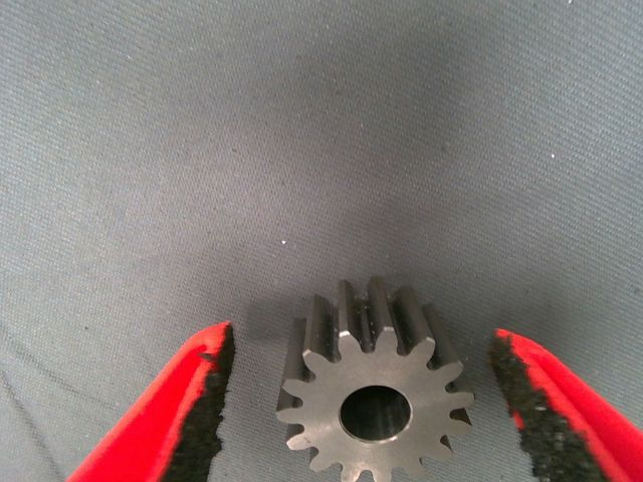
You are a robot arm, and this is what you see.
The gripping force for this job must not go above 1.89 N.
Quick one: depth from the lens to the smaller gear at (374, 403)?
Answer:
88 millimeters
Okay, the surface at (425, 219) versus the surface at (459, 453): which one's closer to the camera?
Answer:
the surface at (425, 219)
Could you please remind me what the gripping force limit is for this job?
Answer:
The gripping force limit is 1.89 N.
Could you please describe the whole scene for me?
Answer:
A single grey gear with a central hole lies near the bottom of the view on a dark grey, finely textured surface dotted with small pale specks. Red gripper fingers with rough black tips reach in from the lower left and lower right, one on each side of the gear. The rest of the surface is mostly empty.
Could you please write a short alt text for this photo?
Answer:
A grey metal gear sits on a dark grey surface between two red and black gripper fingers.
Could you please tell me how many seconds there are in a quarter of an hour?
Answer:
900 seconds
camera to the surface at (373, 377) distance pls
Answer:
77 millimeters
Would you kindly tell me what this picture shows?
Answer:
The picture shows a toothed grey gear with a round hole in its centre, resting on a textured grey surface near the tips of a gripper.
